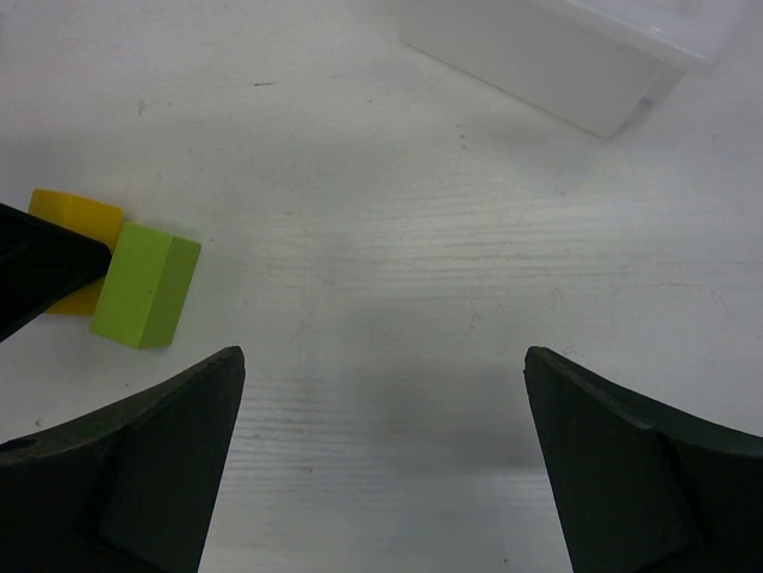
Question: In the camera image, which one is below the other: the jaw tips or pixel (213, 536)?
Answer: Pixel (213, 536) appears below the jaw tips in the camera image.

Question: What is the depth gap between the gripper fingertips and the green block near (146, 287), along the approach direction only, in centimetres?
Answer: Approximately 4.1 centimetres.

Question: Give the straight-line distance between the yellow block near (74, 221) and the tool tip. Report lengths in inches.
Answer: The yellow block near (74, 221) is 5.7 inches away.

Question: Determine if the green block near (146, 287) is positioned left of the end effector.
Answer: Yes

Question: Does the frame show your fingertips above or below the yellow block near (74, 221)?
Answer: In the frame, the fingertips are below the yellow block near (74, 221).

